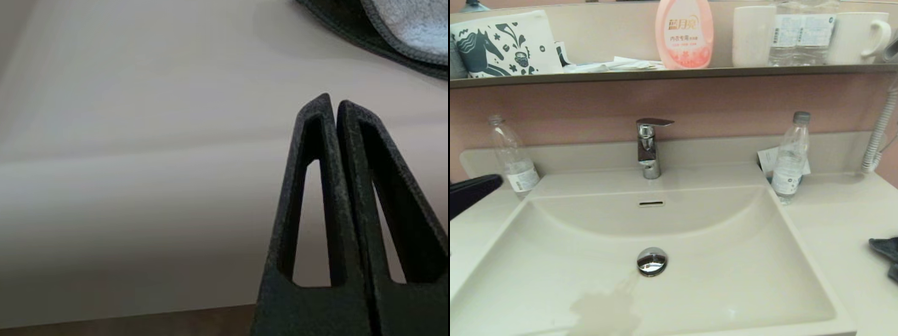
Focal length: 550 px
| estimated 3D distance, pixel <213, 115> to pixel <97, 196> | 5.8cm |
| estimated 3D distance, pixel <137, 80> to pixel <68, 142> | 4.5cm |
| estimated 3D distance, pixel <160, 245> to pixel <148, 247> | 0.5cm |
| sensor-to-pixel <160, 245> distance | 21.6cm |
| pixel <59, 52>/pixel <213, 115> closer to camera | Pixel <213, 115> |
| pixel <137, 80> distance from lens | 26.1cm |
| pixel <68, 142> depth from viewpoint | 23.7cm |
